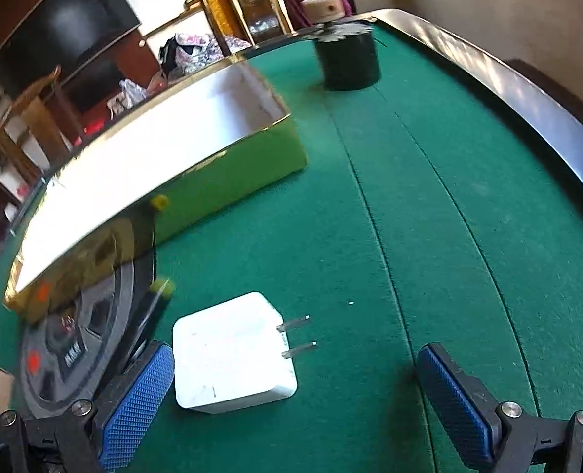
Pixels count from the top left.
In this image, is the spot at (133, 135) over 47 cm away from the camera?
1) No 2) Yes
Answer: 1)
is the spot at (345, 345) closer than 24 cm to the camera
1) No 2) Yes
Answer: 2)
how about the white charger at (232, 352), is it farther than 27 cm from the camera
1) No 2) Yes
Answer: 1)
Which one is less deep in the scene, the dark cylindrical pot at (349, 60) or the spot at (212, 429)?
1) the dark cylindrical pot at (349, 60) 2) the spot at (212, 429)
Answer: 2)
how far away is the spot at (309, 392) from the camera in this shot
1) 7.4 cm 2) 19.2 cm 3) 11.9 cm 4) 4.6 cm
Answer: 3)
Let me know the depth of the spot at (366, 344).
1) 12.4 cm 2) 22.5 cm
Answer: 1)
